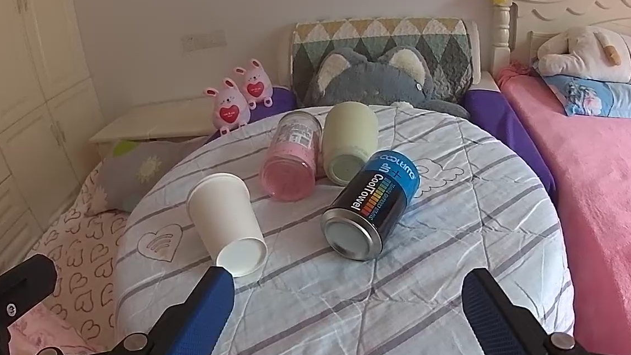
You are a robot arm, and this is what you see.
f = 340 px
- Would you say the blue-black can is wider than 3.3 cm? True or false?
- True.
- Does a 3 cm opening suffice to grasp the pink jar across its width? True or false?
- False.
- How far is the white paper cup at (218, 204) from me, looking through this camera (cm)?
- The white paper cup at (218, 204) is at a depth of 32.4 cm.
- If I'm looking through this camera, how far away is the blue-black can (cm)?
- By my estimate, the blue-black can is 29.8 cm from the camera.
